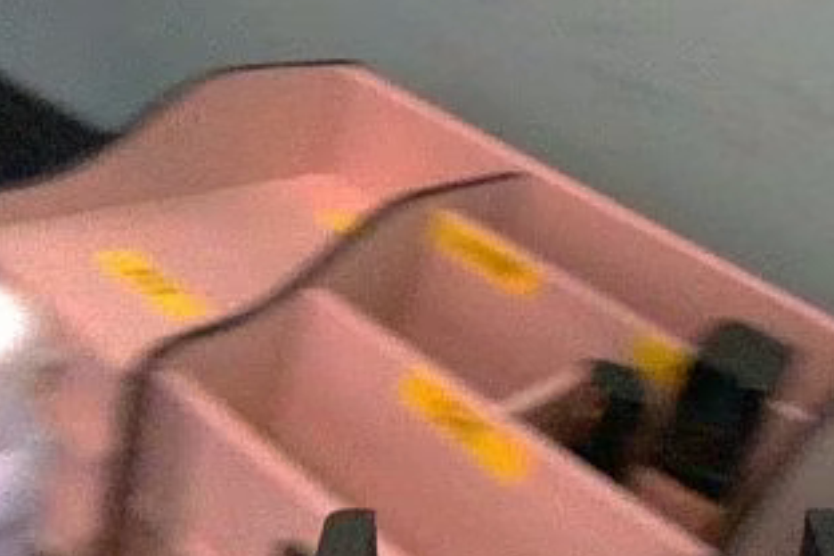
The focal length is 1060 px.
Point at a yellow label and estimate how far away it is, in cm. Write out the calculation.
Position in the image: (498, 450)
Edges: (406, 375), (526, 474)
Size in the image = √((526 − 406)² + (474 − 375)²) = 156 px
True size ≈ 5.0 cm
Depth = focal length × true size / size in the image = 1060 × 5.0 / 156 = 34.0 cm
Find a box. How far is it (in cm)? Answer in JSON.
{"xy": [324, 300], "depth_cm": 35.1}
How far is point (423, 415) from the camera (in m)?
0.331
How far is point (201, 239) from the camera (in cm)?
41.0
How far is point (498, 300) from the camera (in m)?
0.383
